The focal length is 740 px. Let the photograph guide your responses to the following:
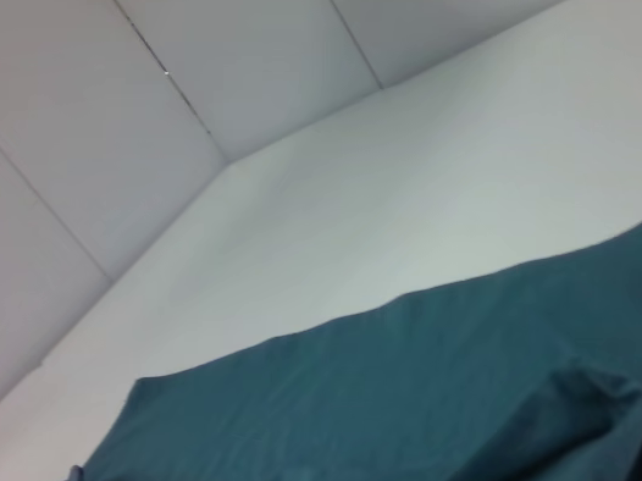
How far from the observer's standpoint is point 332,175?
101.3 cm

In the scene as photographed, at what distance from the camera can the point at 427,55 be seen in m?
1.187

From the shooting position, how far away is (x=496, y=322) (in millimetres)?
486

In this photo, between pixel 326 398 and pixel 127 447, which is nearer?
pixel 326 398

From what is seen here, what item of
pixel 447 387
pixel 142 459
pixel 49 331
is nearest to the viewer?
pixel 447 387

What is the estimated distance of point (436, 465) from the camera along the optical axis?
0.406 meters

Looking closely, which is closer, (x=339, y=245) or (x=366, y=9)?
(x=339, y=245)

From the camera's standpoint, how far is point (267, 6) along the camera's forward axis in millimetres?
1257

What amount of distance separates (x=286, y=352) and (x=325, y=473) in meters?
0.188

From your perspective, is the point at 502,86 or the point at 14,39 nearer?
the point at 502,86

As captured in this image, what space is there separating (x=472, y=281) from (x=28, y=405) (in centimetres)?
66.0

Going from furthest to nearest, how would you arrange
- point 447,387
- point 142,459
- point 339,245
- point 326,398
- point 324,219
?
point 324,219
point 339,245
point 142,459
point 326,398
point 447,387

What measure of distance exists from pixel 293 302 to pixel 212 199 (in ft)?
2.115

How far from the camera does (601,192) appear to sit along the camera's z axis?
1.810ft

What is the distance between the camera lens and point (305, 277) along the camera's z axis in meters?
0.756

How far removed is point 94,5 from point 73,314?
0.561m

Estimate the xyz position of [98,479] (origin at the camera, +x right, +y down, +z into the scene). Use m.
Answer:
(-0.187, 0.201, 0.630)

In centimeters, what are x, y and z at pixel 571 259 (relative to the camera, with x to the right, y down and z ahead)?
(16.9, 1.3, 49.4)

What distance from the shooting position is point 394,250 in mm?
681

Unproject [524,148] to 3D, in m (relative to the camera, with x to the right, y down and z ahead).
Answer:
(0.194, -0.088, 0.705)

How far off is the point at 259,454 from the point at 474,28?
0.819 meters

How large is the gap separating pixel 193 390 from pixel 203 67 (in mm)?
849

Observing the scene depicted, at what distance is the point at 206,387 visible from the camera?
0.672m
